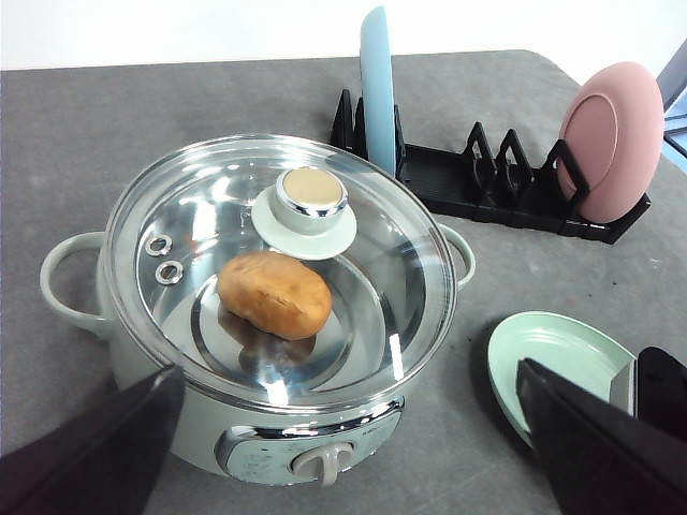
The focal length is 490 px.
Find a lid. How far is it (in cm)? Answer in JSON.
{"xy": [183, 219], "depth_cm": 37.0}
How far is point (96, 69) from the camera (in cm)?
64.5
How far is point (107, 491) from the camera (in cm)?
9.0
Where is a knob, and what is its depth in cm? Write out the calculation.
Pixel: (323, 461)
Endpoints: (295, 475), (353, 456)
Apparent size = sqrt((353 - 295)**2 + (475 - 456)**2) = 61 px
Physical size ~ 3.8 cm
Distance = focal length * physical size / apparent size = 490 * 3.8 / 61 = 30.5 cm
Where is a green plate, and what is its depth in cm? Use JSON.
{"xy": [564, 343], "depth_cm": 52.6}
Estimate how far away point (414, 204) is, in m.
0.411
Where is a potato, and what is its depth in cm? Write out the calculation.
Pixel: (268, 289)
Endpoints: (227, 264), (325, 322)
Apparent size = sqrt((325 - 227)**2 + (322 - 264)**2) = 114 px
Physical size ~ 9.1 cm
Distance = focal length * physical size / apparent size = 490 * 9.1 / 114 = 39.1 cm
